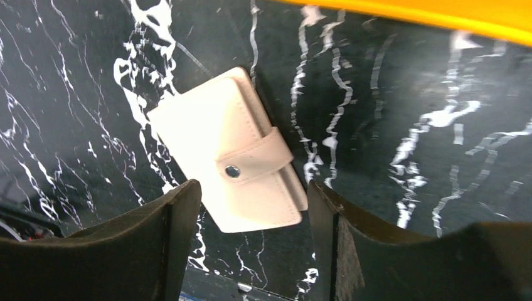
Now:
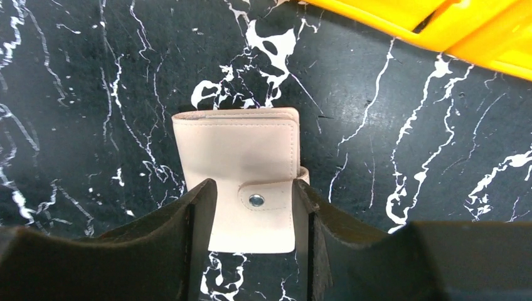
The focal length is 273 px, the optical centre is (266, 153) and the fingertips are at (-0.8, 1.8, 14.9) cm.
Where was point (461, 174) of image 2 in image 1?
[374, 137]
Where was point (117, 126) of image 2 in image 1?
[76, 106]
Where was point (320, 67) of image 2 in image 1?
[198, 32]
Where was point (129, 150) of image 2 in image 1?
[90, 126]
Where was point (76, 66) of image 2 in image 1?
[37, 57]
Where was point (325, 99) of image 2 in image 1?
[212, 64]
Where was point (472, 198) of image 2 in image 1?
[396, 167]
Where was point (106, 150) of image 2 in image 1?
[77, 127]
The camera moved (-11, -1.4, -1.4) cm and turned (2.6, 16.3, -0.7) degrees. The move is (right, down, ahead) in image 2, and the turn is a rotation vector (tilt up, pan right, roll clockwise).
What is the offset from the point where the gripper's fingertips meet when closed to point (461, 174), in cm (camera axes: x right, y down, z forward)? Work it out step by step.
Same point in image 1: (374, 137)
Lens distortion: small
Corrected for the turn = (374, 137) rotated by (-2.6, -16.3, 0.7) degrees = (291, 151)
Parallax in x = 291 - 461 = -170 px
Pixels from centre = 291 - 266 = 25 px
Depth = (focal length × move right - pixels from centre × move ahead) / parallax = (273 × (-11) - 25 × (-1.4)) / (-170) = (-3003 - (-35)) / (-170) = -2968 / (-170) = 17.5 cm
Right of the camera ≈ 12.7 cm
Down from the camera ≈ 1.3 cm
Offset = (right, down, depth) - fingertips = (12.7, 1.3, 17.5) - (-0.8, 1.8, 14.9) = (13.5, -0.5, 2.6) cm
Between the fingers? no
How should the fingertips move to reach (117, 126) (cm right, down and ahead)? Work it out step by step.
Same point in image 1: (76, 106)
Lens distortion: small
Corrected for the turn = (76, 106) rotated by (-2.6, -16.3, 0.7) degrees = (-69, 103)
Parallax in x = -69 - 117 = -186 px
Pixels from centre = -69 - 266 = -335 px
Depth = (focal length × move right - pixels from centre × move ahead) / parallax = (273 × (-11) - (-335) × (-1.4)) / (-186) = (-3003 - 469) / (-186) = -3472 / (-186) = 18.7 cm
Right of the camera = (x - centre x) × depth / focal length = (117 - 266) × 18.7 / 273 = -10.2 cm
Down from the camera = (y - centre y) × depth / focal length = (126 - 153) × 18.7 / 273 = -1.8 cm
Offset = (right, down, depth) - fingertips = (-10.2, -1.8, 18.7) - (-0.8, 1.8, 14.9) = (-9.4, -3.6, 3.8) cm
Between the fingers? no
